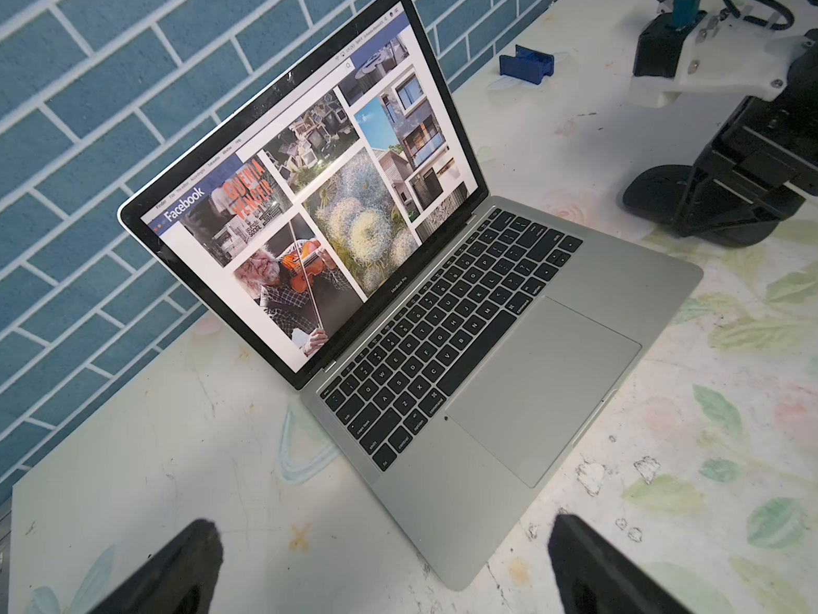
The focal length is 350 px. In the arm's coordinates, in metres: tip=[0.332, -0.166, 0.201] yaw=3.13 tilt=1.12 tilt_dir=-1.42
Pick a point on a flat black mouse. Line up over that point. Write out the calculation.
Flat black mouse: pixel (653, 195)
Spot straight below the gripper: (473, 564)
Gap right in the image: about 0.207 m
Gap up in the image: about 0.261 m
Image right, in the arm's axes = (cos(yaw), sin(yaw)) = (cos(3.13), sin(3.13)) = (-1.000, 0.012)
Image up, in the arm's axes = (-sin(yaw), cos(yaw)) = (-0.012, -1.000)
Move = gap right * image right + gap up * image up = 0.207 * (-1.000, 0.012) + 0.261 * (-0.012, -1.000) = (-0.210, -0.259) m
Target = tip + move = (0.332, -0.166) + (-0.210, -0.259) = (0.122, -0.425) m
Distance to move = sqrt((-0.210)^2 + (-0.259)^2) = 0.333 m
Lined up to begin with (within 0.02 m)? 0.333 >= 0.02, so no
